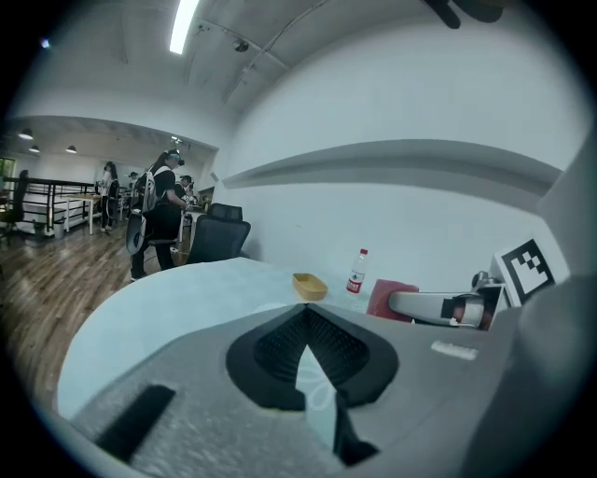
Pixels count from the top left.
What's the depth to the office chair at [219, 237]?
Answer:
~1186 millimeters
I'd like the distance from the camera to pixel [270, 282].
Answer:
~601 millimeters
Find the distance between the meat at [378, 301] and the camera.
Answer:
~156 millimeters
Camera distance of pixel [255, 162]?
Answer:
~1366 millimeters
